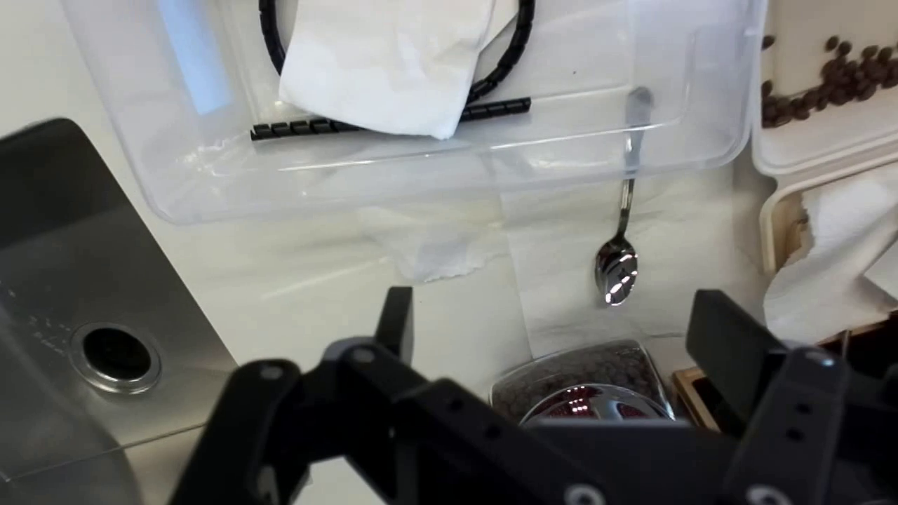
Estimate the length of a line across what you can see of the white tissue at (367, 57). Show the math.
Actual span ~ 12.4 cm
Edge pixels: (289, 48), (474, 70)
Span in pixels = sqrt((474 - 289)**2 + (70 - 48)**2) = 186 px
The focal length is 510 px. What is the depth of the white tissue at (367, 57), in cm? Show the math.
Depth = focal length * actual span / span in pixels = 510 * 12.4 / 186 = 34.0 cm
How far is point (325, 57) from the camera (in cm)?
34.7
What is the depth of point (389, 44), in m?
0.34
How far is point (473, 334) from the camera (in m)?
0.46
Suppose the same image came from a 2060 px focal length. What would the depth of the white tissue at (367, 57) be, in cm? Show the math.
Depth = focal length * actual span / span in pixels = 2060 * 12.4 / 186 = 137.3 cm
